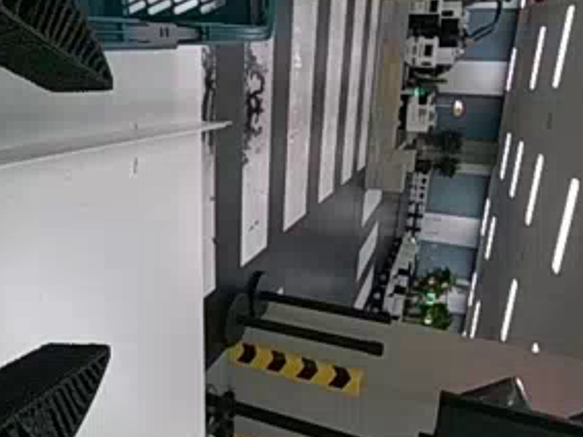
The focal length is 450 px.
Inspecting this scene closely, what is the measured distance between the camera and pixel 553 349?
18.275 feet

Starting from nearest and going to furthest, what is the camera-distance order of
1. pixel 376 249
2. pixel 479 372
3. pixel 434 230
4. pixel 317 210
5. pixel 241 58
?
pixel 241 58 → pixel 479 372 → pixel 317 210 → pixel 376 249 → pixel 434 230

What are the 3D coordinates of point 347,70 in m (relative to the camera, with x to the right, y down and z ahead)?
(0.576, -1.524, 4.592)

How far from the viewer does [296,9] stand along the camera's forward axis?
2.964 m

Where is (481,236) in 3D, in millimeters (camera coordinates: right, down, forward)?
(5897, 574, 14026)

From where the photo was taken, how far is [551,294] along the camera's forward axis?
6006 millimetres

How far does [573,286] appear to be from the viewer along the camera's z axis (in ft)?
16.948

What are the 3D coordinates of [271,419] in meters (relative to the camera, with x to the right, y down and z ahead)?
(-0.078, 0.791, 1.743)

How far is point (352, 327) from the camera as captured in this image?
3.097 m

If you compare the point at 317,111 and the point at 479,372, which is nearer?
the point at 479,372

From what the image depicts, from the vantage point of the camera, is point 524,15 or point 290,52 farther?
point 524,15

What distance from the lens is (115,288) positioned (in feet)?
1.554

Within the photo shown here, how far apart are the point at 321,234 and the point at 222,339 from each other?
84.83 inches

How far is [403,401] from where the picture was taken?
243.0cm

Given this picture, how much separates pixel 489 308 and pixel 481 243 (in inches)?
156.19

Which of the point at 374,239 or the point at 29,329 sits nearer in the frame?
the point at 29,329

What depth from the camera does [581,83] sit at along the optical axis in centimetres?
609.7

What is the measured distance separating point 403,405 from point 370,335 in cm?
60.6

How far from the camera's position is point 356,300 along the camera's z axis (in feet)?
24.852

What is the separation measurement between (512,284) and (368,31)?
5.832m

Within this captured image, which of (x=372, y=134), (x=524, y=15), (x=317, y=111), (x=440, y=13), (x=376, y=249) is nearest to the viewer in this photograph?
(x=317, y=111)

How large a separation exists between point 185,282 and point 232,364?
2280mm

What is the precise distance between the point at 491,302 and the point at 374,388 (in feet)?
29.408
